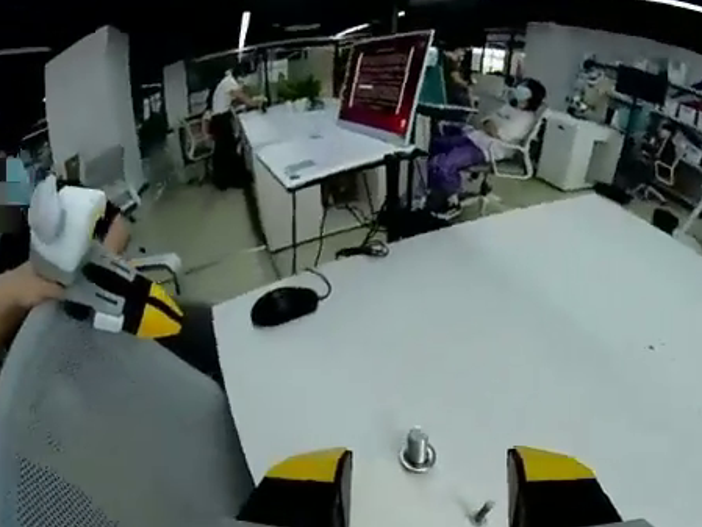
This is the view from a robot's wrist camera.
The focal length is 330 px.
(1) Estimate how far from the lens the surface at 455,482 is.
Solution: Its depth is about 0.269 m.
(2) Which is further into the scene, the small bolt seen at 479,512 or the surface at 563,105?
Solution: The surface at 563,105 is farther.
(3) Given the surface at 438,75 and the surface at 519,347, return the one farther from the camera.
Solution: It's the surface at 438,75.
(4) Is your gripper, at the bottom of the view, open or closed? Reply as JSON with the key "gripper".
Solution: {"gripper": "open"}
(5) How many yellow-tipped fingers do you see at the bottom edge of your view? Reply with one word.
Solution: Two
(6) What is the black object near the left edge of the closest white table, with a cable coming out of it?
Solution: It is a black computer mouse.
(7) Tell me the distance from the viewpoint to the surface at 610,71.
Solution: Roughly 2.904 m.
